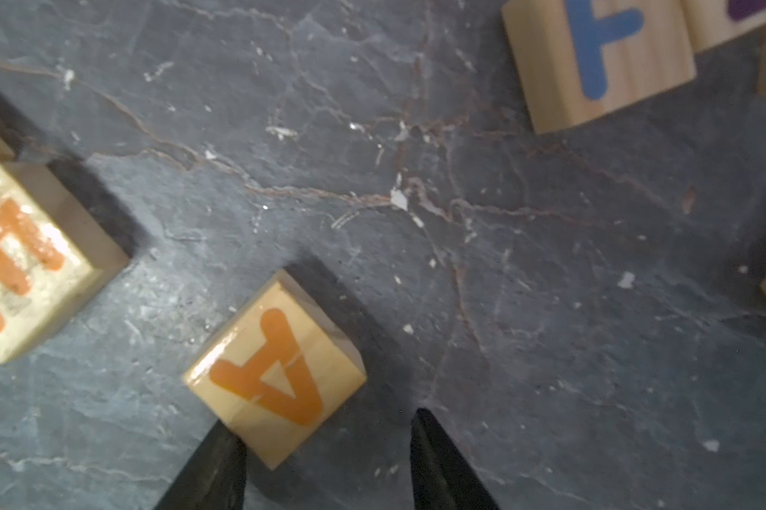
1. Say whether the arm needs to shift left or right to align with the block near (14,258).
left
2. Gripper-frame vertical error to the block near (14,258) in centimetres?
4.7 up
